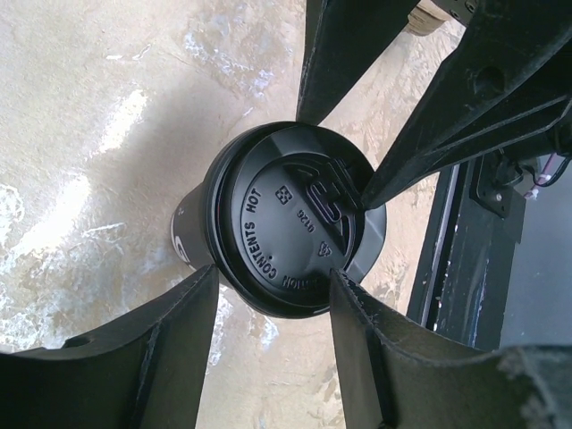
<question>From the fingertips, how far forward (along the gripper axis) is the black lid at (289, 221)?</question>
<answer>1.4 cm</answer>
